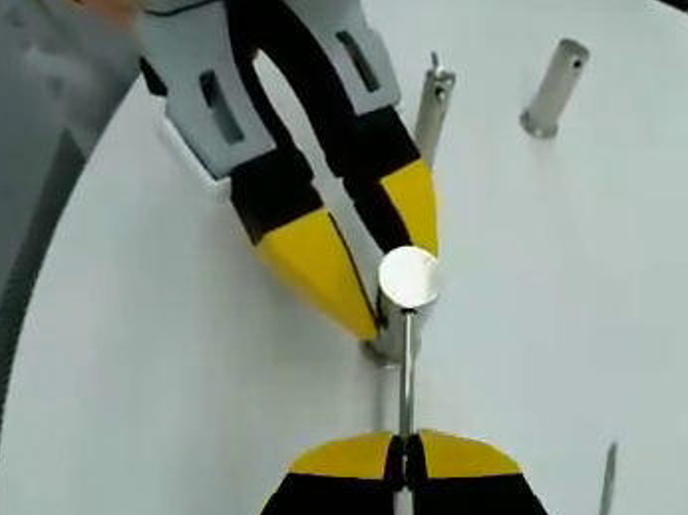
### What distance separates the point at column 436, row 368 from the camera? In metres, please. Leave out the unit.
0.169

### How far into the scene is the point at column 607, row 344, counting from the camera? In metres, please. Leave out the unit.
0.171

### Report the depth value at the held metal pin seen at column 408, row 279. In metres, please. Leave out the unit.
0.118

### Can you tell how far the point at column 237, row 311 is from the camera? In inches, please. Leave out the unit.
7.2

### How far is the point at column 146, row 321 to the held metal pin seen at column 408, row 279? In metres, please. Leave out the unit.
0.128

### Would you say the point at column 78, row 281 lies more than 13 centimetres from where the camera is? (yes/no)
Yes.

